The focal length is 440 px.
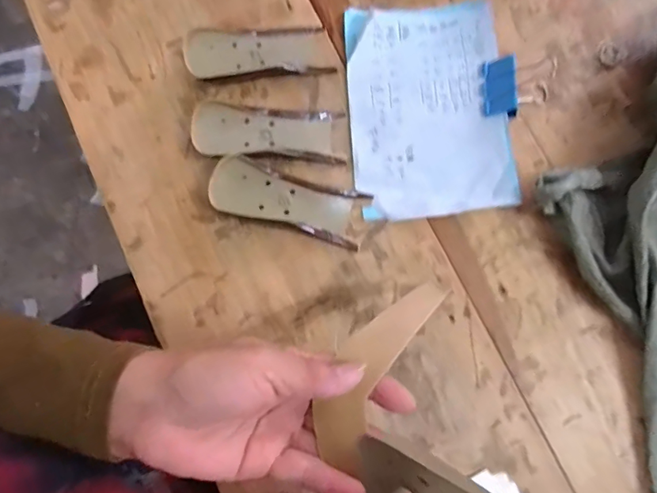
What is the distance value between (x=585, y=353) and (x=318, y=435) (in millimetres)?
233

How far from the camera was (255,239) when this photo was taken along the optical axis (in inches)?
14.05

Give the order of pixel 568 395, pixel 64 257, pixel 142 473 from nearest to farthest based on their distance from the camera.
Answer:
pixel 142 473, pixel 568 395, pixel 64 257

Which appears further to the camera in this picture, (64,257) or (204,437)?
(64,257)

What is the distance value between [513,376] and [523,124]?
0.214 metres

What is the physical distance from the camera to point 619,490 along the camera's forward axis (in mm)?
324

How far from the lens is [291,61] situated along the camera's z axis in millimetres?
382

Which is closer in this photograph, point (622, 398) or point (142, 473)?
point (142, 473)

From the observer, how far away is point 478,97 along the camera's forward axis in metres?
0.385

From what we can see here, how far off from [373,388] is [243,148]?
0.214 m

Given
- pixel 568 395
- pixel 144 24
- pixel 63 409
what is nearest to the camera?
pixel 63 409

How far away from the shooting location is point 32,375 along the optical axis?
0.221 metres

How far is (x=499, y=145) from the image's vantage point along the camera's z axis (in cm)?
37.2

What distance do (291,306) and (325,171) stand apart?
0.115 meters

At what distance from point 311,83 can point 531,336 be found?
0.281 metres

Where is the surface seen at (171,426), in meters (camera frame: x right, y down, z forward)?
(-0.077, 0.088, 0.214)

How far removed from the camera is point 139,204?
0.356 metres

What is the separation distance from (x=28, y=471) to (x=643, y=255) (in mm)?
401

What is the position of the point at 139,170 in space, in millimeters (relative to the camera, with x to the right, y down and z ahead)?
(-158, -63, 364)

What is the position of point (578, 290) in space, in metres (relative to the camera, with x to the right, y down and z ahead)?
(0.204, 0.036, 0.357)

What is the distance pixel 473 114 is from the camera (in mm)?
382

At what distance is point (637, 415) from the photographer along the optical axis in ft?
1.104

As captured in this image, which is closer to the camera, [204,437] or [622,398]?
[204,437]
